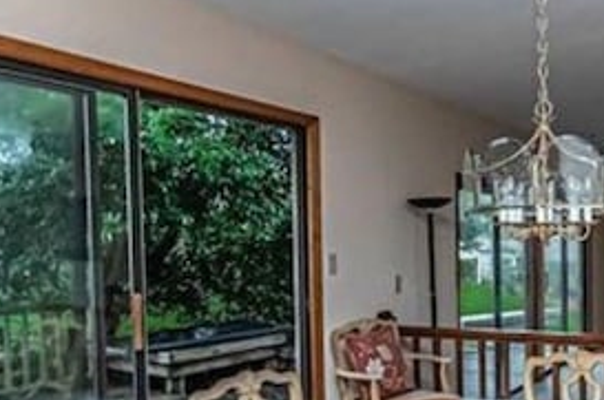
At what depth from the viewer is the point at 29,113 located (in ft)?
9.61

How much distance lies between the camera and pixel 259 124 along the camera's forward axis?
397cm

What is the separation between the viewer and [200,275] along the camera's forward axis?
12.3 feet

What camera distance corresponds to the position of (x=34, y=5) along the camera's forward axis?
2.86 m

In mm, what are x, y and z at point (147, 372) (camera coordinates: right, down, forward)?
(-626, 720, 3226)

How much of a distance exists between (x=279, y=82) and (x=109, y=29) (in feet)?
3.48

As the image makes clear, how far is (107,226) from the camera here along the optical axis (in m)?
3.13

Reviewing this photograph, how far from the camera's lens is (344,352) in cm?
412

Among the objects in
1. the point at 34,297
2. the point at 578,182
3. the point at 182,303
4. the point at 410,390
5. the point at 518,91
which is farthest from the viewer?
the point at 518,91

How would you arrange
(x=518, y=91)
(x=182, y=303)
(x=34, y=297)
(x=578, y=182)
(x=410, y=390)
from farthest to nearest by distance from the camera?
(x=518, y=91) → (x=410, y=390) → (x=182, y=303) → (x=34, y=297) → (x=578, y=182)

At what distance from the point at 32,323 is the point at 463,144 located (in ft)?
12.5

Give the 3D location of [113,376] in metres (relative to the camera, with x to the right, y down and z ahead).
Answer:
(-0.73, 0.71, 3.12)

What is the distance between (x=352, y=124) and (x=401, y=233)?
0.88 m

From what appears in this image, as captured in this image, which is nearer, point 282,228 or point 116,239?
point 116,239

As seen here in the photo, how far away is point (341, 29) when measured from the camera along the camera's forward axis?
377 cm

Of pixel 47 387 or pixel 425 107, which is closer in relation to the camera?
pixel 47 387

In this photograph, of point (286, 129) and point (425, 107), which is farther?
point (425, 107)

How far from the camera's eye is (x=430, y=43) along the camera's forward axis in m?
3.95

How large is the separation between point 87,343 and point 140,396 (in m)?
0.33

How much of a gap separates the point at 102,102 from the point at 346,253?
1.76 m

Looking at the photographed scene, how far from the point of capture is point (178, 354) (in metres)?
3.64

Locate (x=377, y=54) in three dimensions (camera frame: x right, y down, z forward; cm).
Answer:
(43, -82, 422)

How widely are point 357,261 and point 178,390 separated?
1337mm
